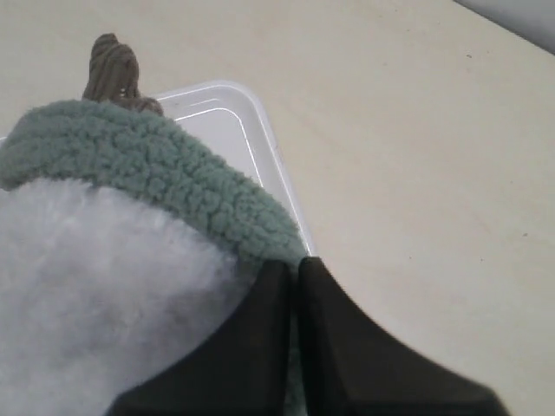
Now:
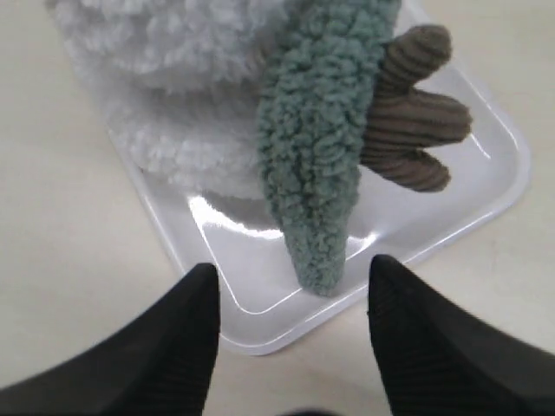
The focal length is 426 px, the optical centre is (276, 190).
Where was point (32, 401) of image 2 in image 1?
on the gripper
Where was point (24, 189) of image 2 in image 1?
out of view
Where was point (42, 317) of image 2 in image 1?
out of view
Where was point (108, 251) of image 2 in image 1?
out of view
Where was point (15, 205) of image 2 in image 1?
out of view
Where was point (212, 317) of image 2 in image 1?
on the gripper
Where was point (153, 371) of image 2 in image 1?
on the gripper
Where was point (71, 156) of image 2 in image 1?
out of view
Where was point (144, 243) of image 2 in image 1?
out of view
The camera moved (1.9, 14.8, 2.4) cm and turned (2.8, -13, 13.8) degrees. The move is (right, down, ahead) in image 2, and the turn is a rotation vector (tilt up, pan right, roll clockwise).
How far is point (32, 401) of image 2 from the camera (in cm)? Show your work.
In image 1: it moves with the camera, so can't triangulate
Estimated depth: about 5.4 cm
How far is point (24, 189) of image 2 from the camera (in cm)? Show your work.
In image 1: out of view, so can't triangulate
Estimated depth: about 26.7 cm
